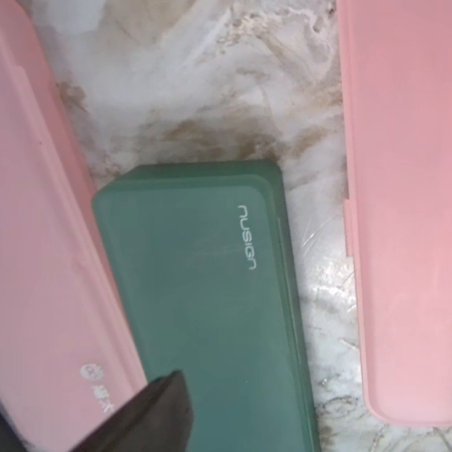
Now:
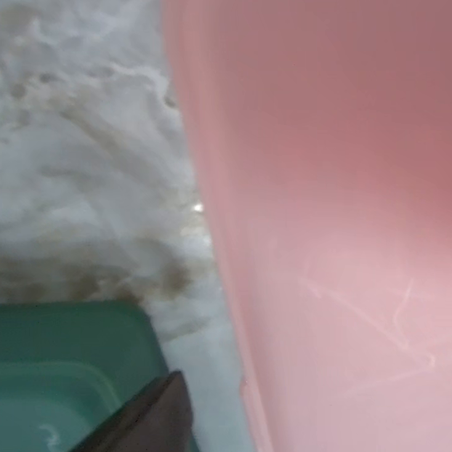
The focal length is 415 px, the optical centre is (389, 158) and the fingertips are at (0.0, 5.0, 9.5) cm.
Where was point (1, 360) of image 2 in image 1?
[212, 177]
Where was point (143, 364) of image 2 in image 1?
[280, 197]
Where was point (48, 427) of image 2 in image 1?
[243, 207]
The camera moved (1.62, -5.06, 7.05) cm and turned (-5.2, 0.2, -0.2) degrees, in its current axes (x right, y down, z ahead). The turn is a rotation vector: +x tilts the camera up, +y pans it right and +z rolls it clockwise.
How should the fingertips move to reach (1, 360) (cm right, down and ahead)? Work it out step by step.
Match in image 1: (212, 177)
Lens distortion: small
With the camera's turn undone = (212, 177) rotated by (5.2, -0.2, 0.2) degrees = (210, 139)
Parallax in y = 139 − 360 = -221 px
Pixels from centre = 139 − 158 = -19 px
Depth = (focal length × move down − pixels from centre × move ahead) / parallax = (415 × (-5.06) − (-19) × 7.05) / (-221) = (-2099.9 − (-133.95)) / (-221) = -1965.95 / (-221) = 8.9 cm
Right of the camera ≈ -8.3 cm
Down from the camera ≈ 4.0 cm
From the fingertips = (right, down, depth) − fingertips = (-8.3, 4.0, 8.9) − (0.0, 5.0, 9.5) = (-8.3, -1.0, -0.6) cm
Would closing now pinch that exact spot? no
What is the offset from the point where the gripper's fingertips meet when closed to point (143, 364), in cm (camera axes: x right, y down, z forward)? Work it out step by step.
Match in image 1: (280, 197)
Lens distortion: small
With the camera's turn undone = (280, 197) rotated by (5.2, -0.2, 0.2) degrees = (279, 159)
Parallax in y = 159 − 364 = -205 px
Pixels from centre = 159 − 158 = 1 px
Depth = (focal length × move down − pixels from centre × move ahead) / parallax = (415 × (-5.06) − 1 × 7.05) / (-205) = (-2099.9 − 7.05) / (-205) = -2106.95 / (-205) = 10.3 cm
Right of the camera ≈ -6.1 cm
Down from the camera ≈ 4.8 cm
From the fingertips = (right, down, depth) − fingertips = (-6.1, 4.8, 10.3) − (0.0, 5.0, 9.5) = (-6.1, -0.2, 0.8) cm
Would closing now pinch that exact spot? no
